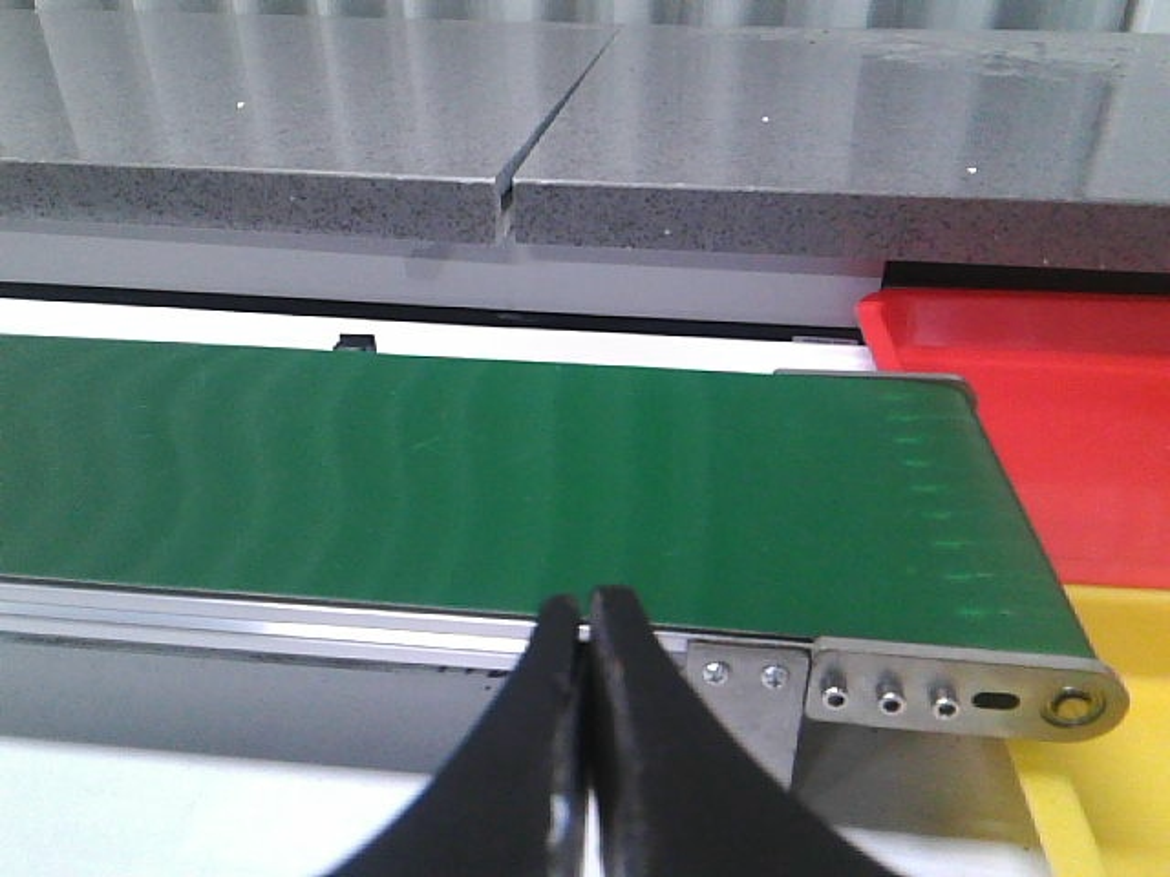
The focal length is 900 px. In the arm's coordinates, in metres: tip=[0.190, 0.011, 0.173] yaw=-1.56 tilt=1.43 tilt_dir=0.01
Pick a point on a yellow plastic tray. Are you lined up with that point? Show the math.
Yellow plastic tray: at (1099, 793)
Spot straight below the gripper: below the picture
Gap right in the picture ≈ 0.162 m
Gap up in the picture ≈ 0.109 m
Picture right, in the arm's axes = (cos(yaw), sin(yaw)) = (cos(-1.56), sin(-1.56)) = (0.011, -1.000)
Picture up, in the arm's axes = (-sin(yaw), cos(yaw)) = (1.000, 0.011)
Move = gap right × picture right + gap up × picture up = 0.162 × (0.011, -1.000) + 0.109 × (1.000, 0.011) = (0.111, -0.161) m
Target = tip + move = (0.190, 0.011) + (0.111, -0.161) = (0.301, -0.150) m
Length of the move = √(0.111² + (-0.161)²) = 0.196 m
Lined up (within 0.02 m)? 0.196 ≥ 0.02, so no
